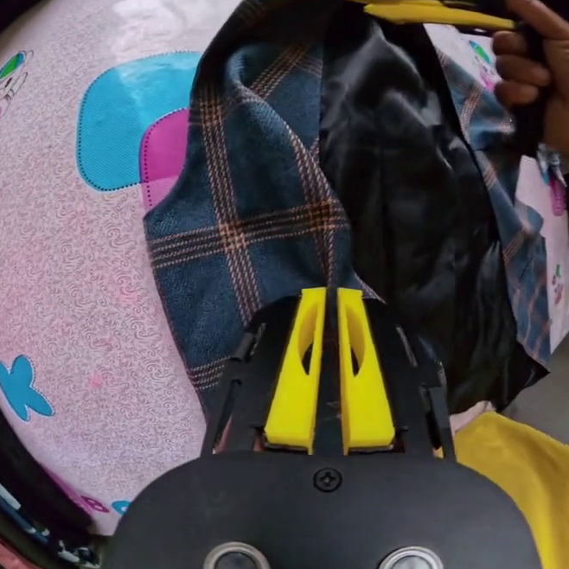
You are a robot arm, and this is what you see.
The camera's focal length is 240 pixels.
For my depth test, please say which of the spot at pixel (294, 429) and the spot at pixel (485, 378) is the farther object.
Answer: the spot at pixel (485, 378)
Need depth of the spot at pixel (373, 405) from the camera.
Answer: 0.065 meters
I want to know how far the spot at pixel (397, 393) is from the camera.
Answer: 0.067 meters
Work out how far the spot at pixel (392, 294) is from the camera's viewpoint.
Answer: 0.186 meters
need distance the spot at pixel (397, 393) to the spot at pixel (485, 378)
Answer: 0.291 meters
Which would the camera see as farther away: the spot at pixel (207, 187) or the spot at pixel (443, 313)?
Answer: the spot at pixel (443, 313)
